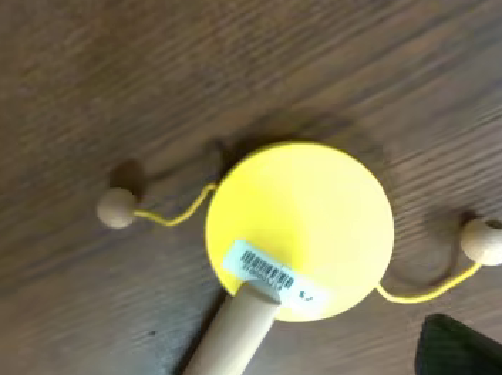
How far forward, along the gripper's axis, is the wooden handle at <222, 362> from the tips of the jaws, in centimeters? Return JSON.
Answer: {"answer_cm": 2.4}
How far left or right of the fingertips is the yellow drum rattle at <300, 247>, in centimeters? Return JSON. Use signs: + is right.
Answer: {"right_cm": 2.7}
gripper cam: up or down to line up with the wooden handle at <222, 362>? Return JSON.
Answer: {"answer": "down"}
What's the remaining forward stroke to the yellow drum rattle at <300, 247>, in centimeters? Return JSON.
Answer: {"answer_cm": 3.1}
